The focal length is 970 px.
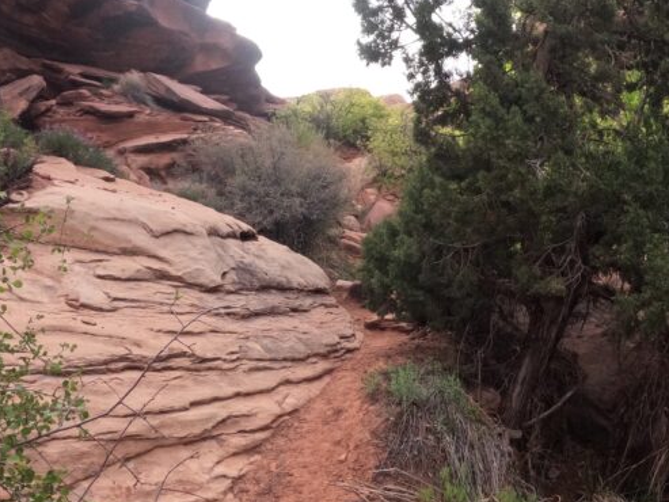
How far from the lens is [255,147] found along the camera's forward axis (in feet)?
46.6

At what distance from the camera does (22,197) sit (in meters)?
9.27

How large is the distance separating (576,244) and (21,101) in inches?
416

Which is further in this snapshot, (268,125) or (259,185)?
(268,125)

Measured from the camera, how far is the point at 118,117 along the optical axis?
16.7 meters

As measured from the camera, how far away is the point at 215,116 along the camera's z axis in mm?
18886

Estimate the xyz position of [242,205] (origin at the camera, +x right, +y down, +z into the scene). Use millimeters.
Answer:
(-1201, -583, 12848)

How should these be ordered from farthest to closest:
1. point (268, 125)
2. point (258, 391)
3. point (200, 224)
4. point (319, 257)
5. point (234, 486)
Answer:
point (268, 125), point (319, 257), point (200, 224), point (258, 391), point (234, 486)

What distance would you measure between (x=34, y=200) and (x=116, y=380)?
284 cm

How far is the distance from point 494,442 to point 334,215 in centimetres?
624

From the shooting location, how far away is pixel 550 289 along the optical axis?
7.76m

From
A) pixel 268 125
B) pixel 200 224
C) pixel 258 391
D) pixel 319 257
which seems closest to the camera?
pixel 258 391

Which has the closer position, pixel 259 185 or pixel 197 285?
pixel 197 285

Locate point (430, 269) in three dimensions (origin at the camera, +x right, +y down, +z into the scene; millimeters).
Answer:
(860, 167, 8554)

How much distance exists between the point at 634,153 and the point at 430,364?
2496 mm

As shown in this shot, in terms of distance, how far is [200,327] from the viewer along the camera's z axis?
8306 mm

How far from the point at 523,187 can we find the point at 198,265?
321 centimetres

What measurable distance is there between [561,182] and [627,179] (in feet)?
1.70

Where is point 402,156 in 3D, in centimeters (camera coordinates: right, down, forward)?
(117, -159, 1659)

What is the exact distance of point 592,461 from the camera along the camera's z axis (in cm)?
908

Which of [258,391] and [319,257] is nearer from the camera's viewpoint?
[258,391]

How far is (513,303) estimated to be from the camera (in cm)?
919

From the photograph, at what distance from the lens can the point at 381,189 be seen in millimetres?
16645
